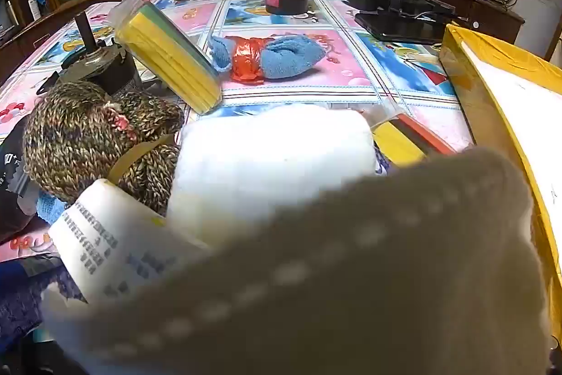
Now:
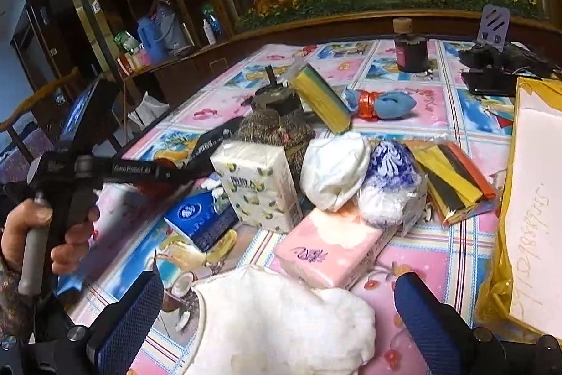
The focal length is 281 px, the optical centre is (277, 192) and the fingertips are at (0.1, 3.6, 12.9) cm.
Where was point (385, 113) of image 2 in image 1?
[277, 70]
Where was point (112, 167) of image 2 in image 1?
out of view
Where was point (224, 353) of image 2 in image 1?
out of view
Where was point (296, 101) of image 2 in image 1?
[129, 67]
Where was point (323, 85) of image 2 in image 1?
[174, 32]
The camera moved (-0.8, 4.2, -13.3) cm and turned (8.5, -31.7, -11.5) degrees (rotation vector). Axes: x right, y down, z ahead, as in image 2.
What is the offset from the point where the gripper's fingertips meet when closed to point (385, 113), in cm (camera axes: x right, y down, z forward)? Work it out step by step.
Same point in image 1: (277, 70)
Lens distortion: too large to triangulate
Depth by eye ≈ 30.1 cm
Right of the camera ≈ 12.6 cm
Down from the camera ≈ -9.2 cm
From the fingertips = (right, down, depth) - fingertips = (12.6, -9.2, 30.1) - (0.1, 3.6, 12.9) = (12.5, -12.8, 17.2) cm
Would closing now pinch that exact spot? no
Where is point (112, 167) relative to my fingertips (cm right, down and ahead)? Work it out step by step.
Same point in image 1: out of view, so can't triangulate
Depth by eye ≈ 21.6 cm
Right of the camera ≈ -14.6 cm
Down from the camera ≈ -2.2 cm
From the fingertips = (right, down, depth) - fingertips = (-14.6, -2.2, 21.6) - (0.1, 3.6, 12.9) = (-14.7, -5.8, 8.7) cm
Would closing now pinch that exact spot? no
